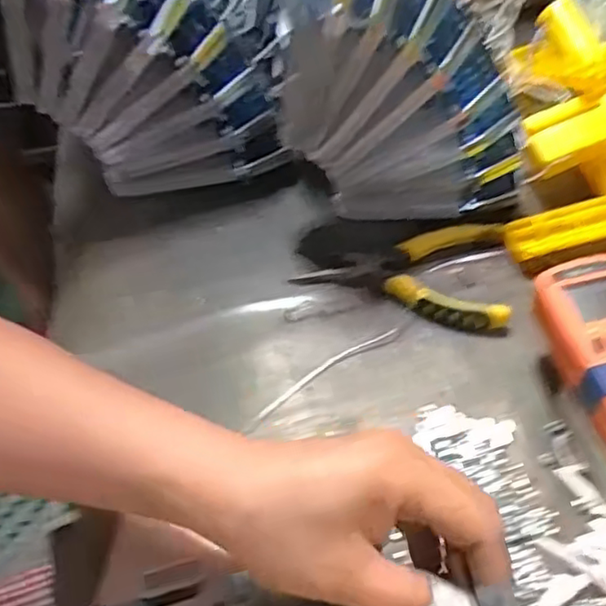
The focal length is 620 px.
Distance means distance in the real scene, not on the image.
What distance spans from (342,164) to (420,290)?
10.2 centimetres

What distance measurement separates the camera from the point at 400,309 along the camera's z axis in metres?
0.415

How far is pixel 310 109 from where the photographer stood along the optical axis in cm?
40.7

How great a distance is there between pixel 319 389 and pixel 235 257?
128 mm

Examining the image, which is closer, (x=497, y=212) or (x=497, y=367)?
(x=497, y=367)

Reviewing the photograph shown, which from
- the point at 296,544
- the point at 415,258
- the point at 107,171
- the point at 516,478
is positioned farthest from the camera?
the point at 107,171

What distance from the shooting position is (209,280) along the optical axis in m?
0.448

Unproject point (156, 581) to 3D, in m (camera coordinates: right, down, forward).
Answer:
(-0.065, 0.130, 0.306)

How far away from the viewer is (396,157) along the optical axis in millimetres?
423

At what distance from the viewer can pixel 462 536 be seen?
216 millimetres

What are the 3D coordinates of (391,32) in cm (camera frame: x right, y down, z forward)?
(5.4, -15.6, 36.4)

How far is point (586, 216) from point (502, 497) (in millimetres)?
231

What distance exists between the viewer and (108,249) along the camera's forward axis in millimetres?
488

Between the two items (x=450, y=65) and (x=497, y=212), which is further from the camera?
(x=497, y=212)

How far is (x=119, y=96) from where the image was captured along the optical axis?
466 millimetres

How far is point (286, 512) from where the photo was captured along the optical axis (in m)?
0.228

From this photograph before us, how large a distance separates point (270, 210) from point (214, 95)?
92 millimetres

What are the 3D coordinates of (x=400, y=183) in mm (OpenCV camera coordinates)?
(72, -84, 441)

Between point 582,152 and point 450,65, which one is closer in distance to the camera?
point 450,65

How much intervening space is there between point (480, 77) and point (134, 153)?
0.841 ft

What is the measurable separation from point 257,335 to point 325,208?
0.430ft

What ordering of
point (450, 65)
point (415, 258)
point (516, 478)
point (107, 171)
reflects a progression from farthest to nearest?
point (107, 171)
point (415, 258)
point (450, 65)
point (516, 478)

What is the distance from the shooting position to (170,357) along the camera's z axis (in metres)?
0.413
